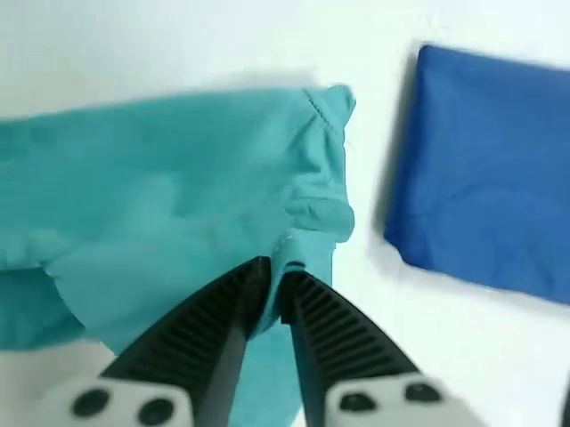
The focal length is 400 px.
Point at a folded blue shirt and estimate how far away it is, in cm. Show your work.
Position in the image: (481, 170)
Opposite edges: (469, 281), (509, 60)
Size in pixels = sqrt((509 - 469)^2 + (281 - 60)^2) = 225 px
Physical size ≈ 13.7 cm
Depth = focal length * physical size / size in pixels = 400 * 13.7 / 225 = 24.4 cm
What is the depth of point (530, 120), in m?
0.249
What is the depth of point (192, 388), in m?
0.079
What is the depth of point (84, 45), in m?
0.251
